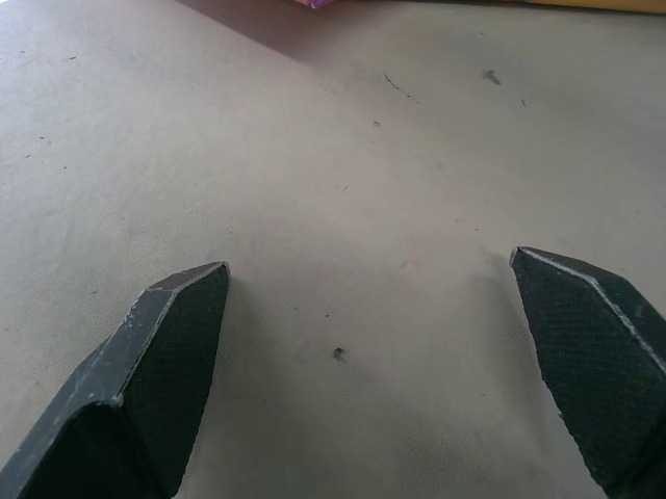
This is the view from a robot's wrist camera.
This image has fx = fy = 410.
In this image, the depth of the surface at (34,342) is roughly 93mm.
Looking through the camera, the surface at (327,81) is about 145mm away.
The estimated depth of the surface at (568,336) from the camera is 78mm.
